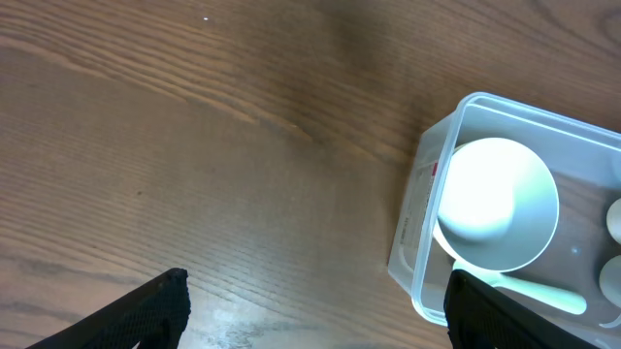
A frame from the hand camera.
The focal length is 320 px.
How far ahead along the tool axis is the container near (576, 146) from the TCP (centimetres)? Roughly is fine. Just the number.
20
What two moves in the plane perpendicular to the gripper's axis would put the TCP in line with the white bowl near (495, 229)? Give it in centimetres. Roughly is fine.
right by 19; down by 12
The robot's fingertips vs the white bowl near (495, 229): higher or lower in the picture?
lower
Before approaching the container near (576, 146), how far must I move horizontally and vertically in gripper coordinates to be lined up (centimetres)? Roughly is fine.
right by 24; down by 3
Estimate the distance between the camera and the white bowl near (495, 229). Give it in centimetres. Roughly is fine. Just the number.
32
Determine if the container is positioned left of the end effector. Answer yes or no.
no
